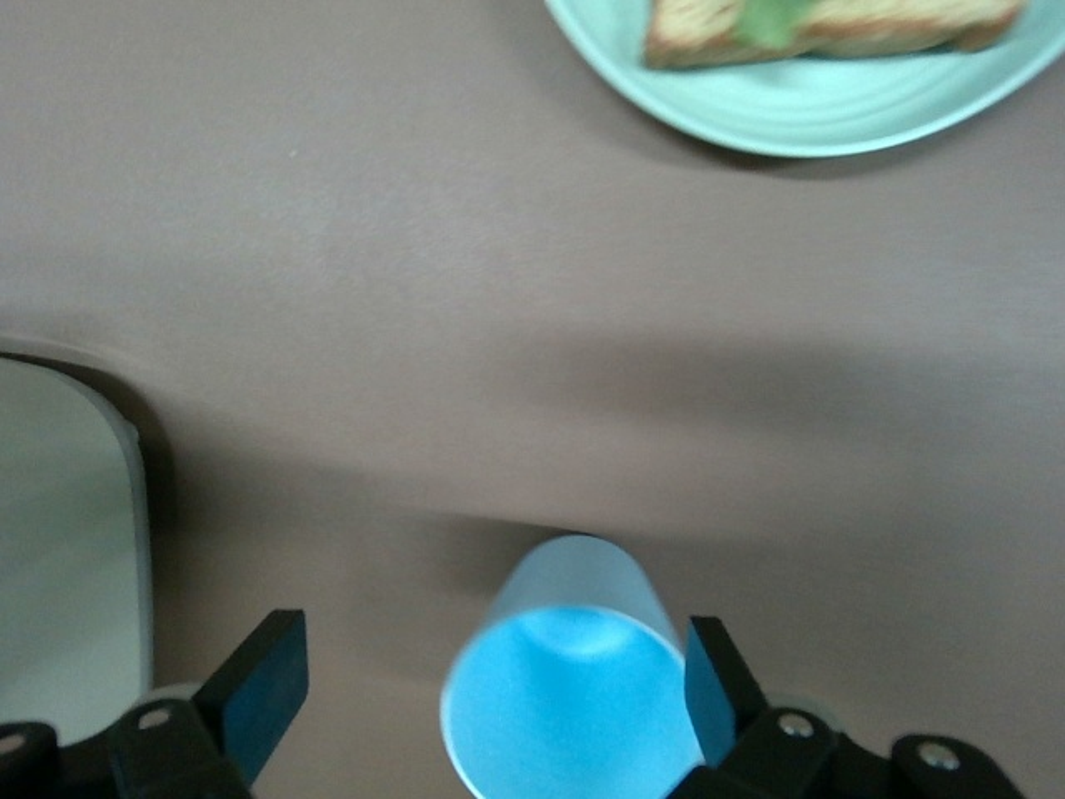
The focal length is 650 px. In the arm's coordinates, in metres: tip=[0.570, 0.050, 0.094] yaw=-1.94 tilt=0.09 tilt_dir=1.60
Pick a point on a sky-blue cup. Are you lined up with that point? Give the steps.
Sky-blue cup: pixel (586, 691)
Where the gripper would land: (515, 590)
Gap right in the image ~ 0.022 m
Gap up in the image ~ -0.059 m
Image right, in the arm's axes = (cos(yaw), sin(yaw)) = (cos(-1.94), sin(-1.94)) = (-0.361, -0.933)
Image up, in the arm's axes = (-sin(yaw), cos(yaw)) = (0.933, -0.361)
Move = gap right * image right + gap up * image up = 0.022 * (-0.361, -0.933) + (-0.059) * (0.933, -0.361) = (-0.063, 0.001) m
Goal = tip + move = (0.570, 0.050) + (-0.063, 0.001) = (0.507, 0.051) m
Length of the move = sqrt((-0.063)**2 + 0.001**2) = 0.063 m
Lined up (within 0.02 m)? 0.063 >= 0.02, so no
